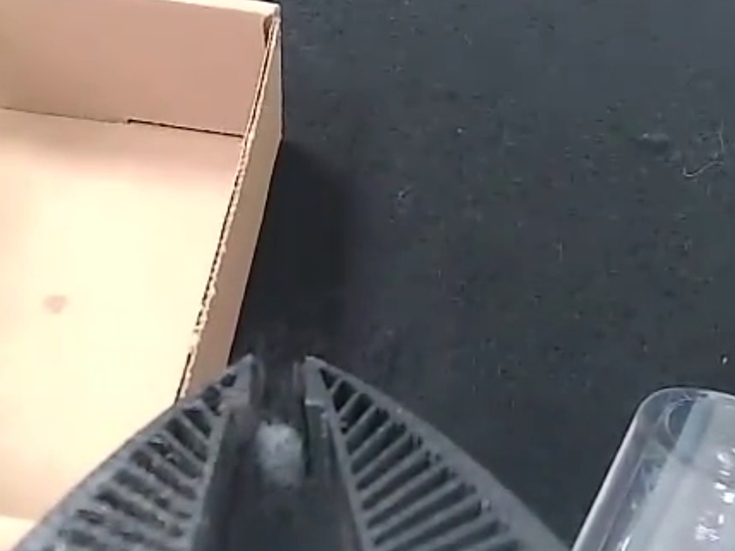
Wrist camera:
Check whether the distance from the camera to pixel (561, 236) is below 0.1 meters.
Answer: no
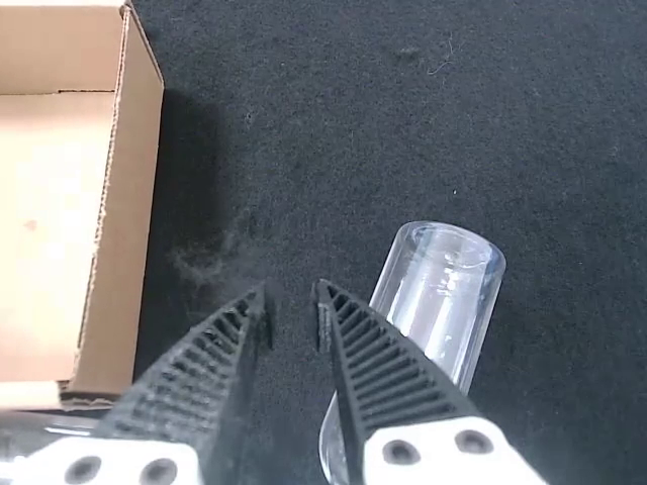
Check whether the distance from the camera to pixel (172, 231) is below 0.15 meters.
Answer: no
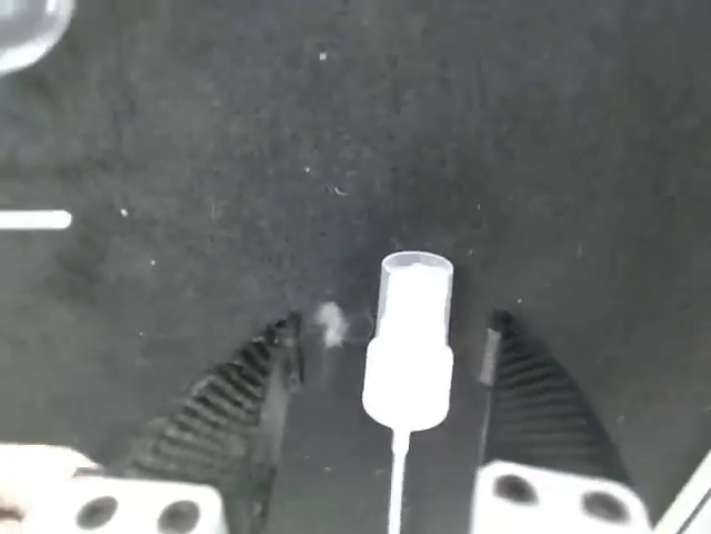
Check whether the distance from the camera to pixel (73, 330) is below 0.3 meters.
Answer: yes
